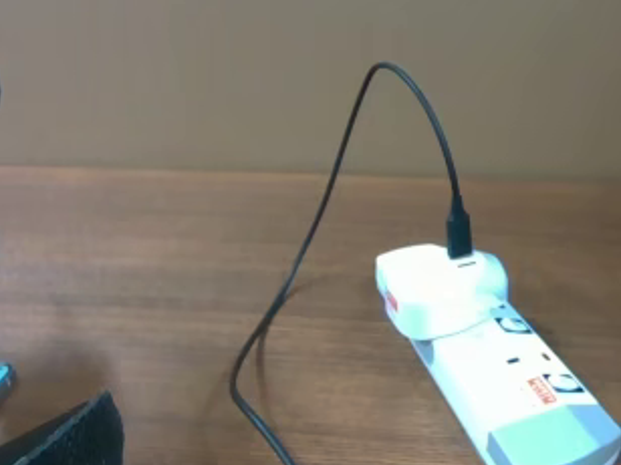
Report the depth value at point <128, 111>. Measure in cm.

approx. 68.4 cm

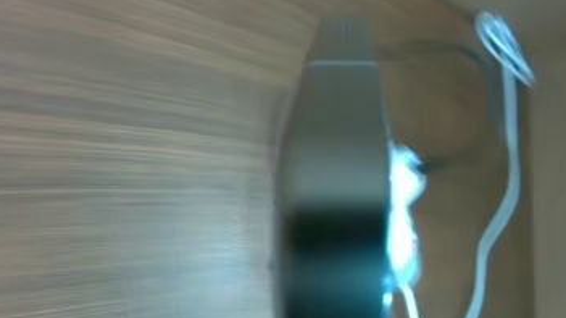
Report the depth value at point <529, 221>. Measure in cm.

approx. 91.7 cm

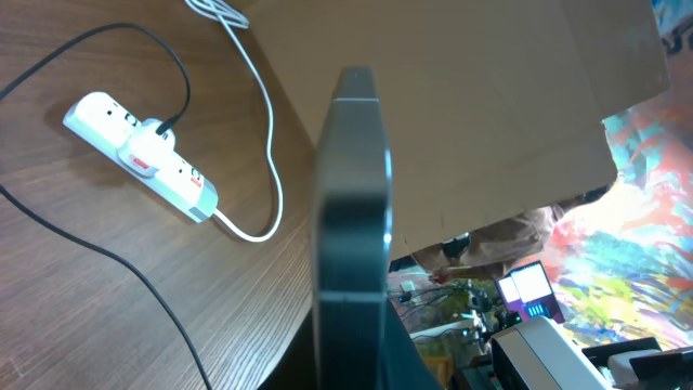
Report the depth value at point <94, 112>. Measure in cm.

approx. 39.8 cm

